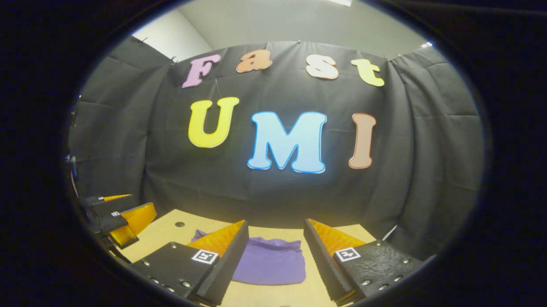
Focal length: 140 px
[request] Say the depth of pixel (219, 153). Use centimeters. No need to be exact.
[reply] Judging by eye, pixel (219, 153) is 64cm from the camera.
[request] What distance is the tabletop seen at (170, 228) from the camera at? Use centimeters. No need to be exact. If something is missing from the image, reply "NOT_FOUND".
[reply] The depth of the tabletop seen at (170, 228) is 43cm.
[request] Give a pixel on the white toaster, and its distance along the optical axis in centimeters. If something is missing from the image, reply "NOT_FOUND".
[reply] NOT_FOUND
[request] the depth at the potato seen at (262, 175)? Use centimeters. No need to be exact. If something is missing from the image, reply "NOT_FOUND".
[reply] NOT_FOUND
